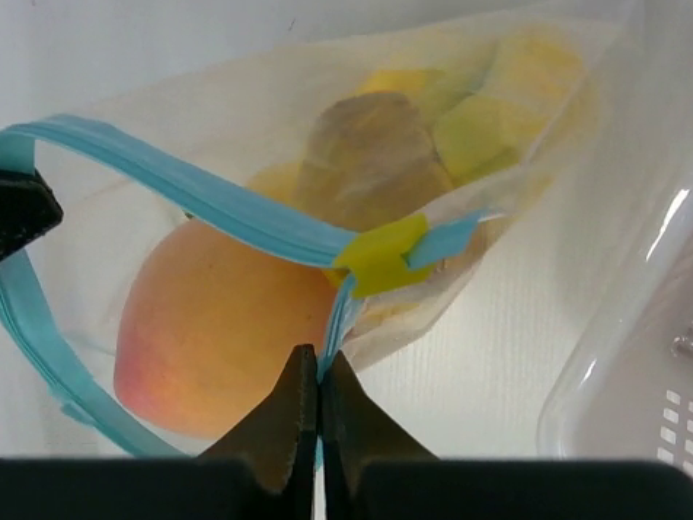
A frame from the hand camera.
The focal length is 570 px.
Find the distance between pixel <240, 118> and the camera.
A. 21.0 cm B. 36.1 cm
B. 36.1 cm
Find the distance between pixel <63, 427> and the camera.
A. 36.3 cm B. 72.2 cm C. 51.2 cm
C. 51.2 cm
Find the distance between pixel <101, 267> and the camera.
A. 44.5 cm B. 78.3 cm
A. 44.5 cm
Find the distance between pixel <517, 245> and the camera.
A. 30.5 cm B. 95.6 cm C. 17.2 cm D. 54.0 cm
A. 30.5 cm
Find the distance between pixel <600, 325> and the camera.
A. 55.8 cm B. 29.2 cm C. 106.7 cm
B. 29.2 cm
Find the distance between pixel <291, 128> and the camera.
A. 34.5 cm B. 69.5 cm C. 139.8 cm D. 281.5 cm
A. 34.5 cm
